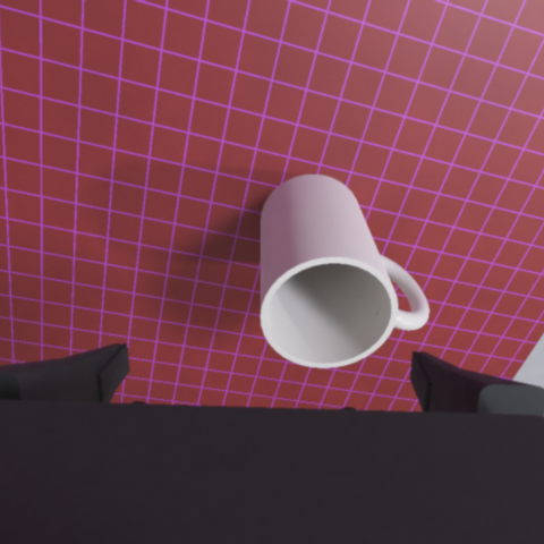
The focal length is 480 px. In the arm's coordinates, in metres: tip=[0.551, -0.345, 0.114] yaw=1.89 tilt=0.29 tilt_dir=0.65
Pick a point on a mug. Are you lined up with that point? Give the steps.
Mug: pixel (328, 295)
Spot straight below the gripper: (264, 145)
Error right in the image ≈ 0.037 m
Error up in the image ≈ -0.082 m
Image right, in the arm's axes = (cos(yaw), sin(yaw)) = (cos(1.89), sin(1.89)) = (-0.314, 0.949)
Image up, in the arm's axes = (-sin(yaw), cos(yaw)) = (-0.949, -0.314)
Move = error right * image right + error up * image up = 0.037 * (-0.314, 0.949) + (-0.082) * (-0.949, -0.314) = (0.066, 0.061) m
Goal = tip + move = (0.551, -0.345) + (0.066, 0.061) = (0.617, -0.284) m
Distance to move = sqrt(0.066^2 + 0.061^2) = 0.090 m
Lined up (within 0.02 m)? 0.090 >= 0.02, so no
